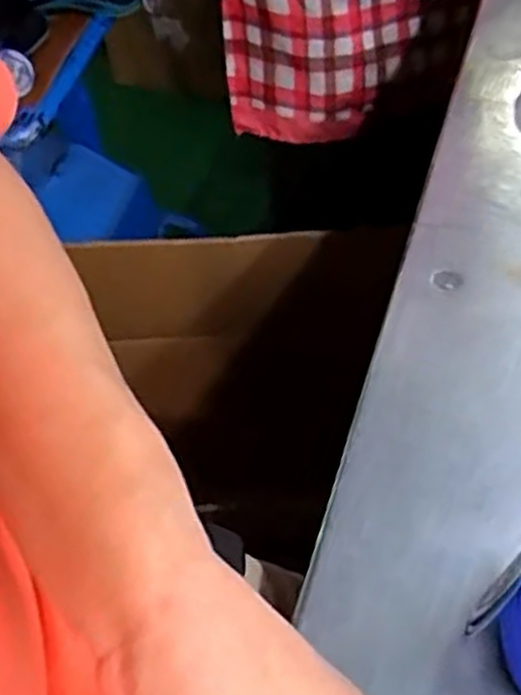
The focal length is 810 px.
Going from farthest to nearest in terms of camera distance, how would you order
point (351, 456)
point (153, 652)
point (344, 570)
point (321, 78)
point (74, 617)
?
point (321, 78) > point (351, 456) > point (344, 570) > point (74, 617) > point (153, 652)

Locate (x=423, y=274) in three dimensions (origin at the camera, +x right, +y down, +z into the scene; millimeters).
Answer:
(102, -46, 500)

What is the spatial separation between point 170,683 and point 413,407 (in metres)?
0.270

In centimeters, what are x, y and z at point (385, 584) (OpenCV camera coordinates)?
(6.0, 11.3, 38.0)

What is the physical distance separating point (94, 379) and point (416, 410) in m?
0.235

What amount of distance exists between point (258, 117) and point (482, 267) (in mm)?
581

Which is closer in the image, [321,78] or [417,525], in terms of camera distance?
[417,525]

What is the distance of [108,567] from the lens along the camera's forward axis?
222 mm

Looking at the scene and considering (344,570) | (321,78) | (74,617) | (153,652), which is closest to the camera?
(153,652)

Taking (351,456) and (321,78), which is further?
(321,78)

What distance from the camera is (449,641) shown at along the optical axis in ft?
1.176

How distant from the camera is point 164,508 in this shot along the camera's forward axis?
228 millimetres

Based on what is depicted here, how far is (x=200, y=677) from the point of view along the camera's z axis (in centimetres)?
19.8

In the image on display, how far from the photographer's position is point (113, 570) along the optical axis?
220mm

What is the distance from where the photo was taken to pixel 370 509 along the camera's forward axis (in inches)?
16.11

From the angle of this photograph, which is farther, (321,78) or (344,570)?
(321,78)

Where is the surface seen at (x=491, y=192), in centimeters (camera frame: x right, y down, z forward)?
(16.0, -10.7, 55.0)

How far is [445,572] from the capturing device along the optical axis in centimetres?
38.2

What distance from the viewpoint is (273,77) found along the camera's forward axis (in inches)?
38.16

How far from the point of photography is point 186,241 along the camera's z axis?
2.880ft

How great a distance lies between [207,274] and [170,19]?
1028 millimetres

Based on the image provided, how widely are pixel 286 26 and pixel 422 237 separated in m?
0.488

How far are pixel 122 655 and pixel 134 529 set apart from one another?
0.109 feet
